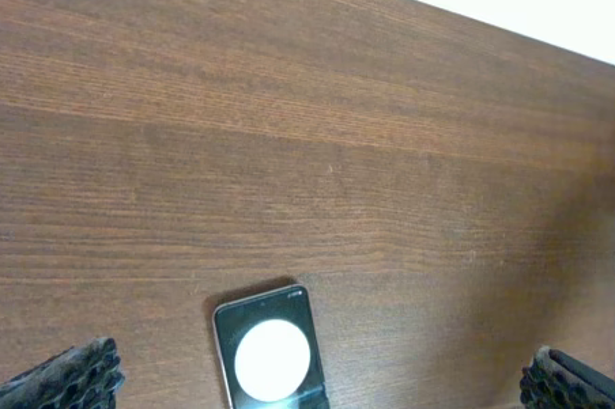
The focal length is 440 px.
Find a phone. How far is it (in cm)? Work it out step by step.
Location: (263, 324)
Edges: (226, 388), (321, 370)
Size in the image = √((321 - 226)² + (388 - 370)²) = 97 px
Actual size ≈ 7.1 cm
Distance = focal length · actual size / size in the image = 440 · 7.1 / 97 = 32.2 cm
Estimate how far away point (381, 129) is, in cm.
38.5
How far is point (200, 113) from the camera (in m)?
0.313
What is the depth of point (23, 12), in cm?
26.7
